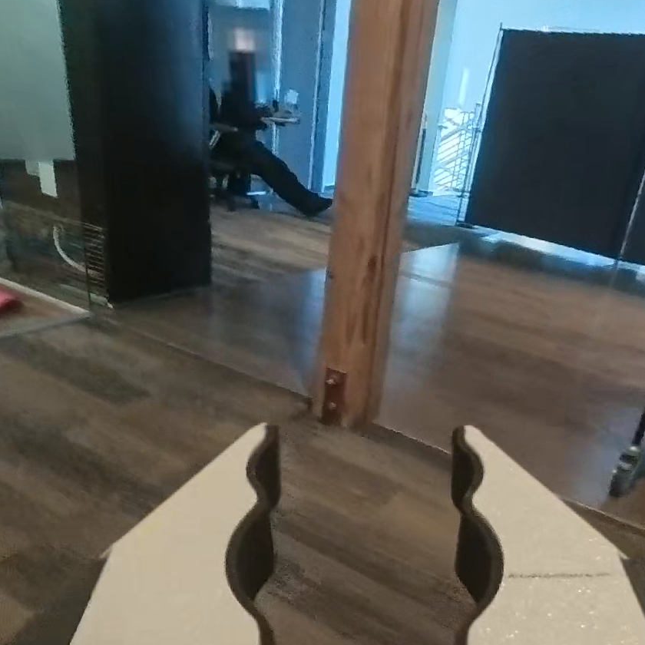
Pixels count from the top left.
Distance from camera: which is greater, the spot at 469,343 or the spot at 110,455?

The spot at 469,343

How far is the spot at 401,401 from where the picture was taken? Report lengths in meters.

2.50 m

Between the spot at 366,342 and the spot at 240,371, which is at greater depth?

The spot at 240,371

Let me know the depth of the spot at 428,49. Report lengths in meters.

1.99 m

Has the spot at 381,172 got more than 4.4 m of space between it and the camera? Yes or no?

No

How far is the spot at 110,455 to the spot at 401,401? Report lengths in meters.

1.14 m

